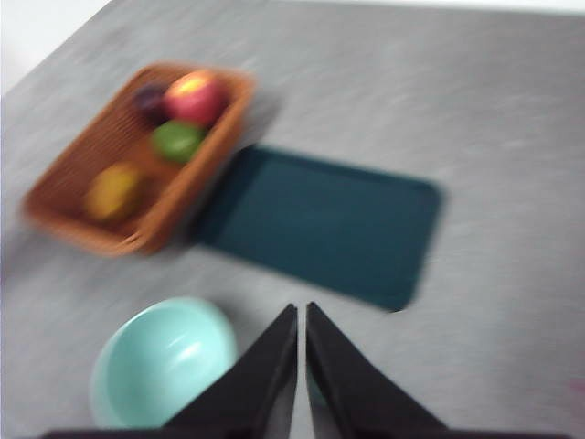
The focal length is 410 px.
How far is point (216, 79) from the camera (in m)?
0.555
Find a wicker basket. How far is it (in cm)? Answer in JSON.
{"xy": [116, 136], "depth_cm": 57.0}
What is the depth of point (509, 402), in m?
0.338
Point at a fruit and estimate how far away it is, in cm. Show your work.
Position in the image: (177, 139)
Edge pixels: (171, 160), (182, 122)
Span in the image = sqrt((182 - 171)^2 + (160 - 122)^2) = 40 px
Actual span ≈ 5.1 cm
Distance from the camera = focal length * actual span / span in the image = 410 * 5.1 / 40 = 52.3 cm
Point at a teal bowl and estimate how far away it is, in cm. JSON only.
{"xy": [174, 347], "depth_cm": 40.4}
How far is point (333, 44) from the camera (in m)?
0.657
